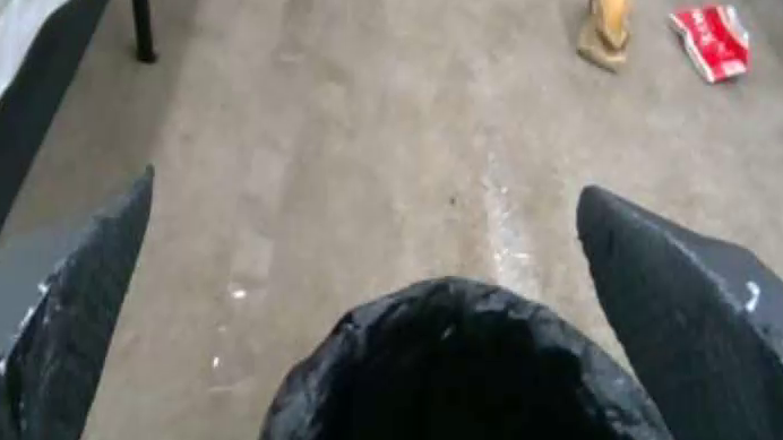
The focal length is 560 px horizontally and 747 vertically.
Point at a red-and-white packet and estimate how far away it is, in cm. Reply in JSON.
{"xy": [711, 42], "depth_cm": 107.2}
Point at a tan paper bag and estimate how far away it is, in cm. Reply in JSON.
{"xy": [607, 15], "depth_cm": 99.7}
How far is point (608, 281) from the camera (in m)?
0.128
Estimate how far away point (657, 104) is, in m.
0.980
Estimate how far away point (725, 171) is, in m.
0.902
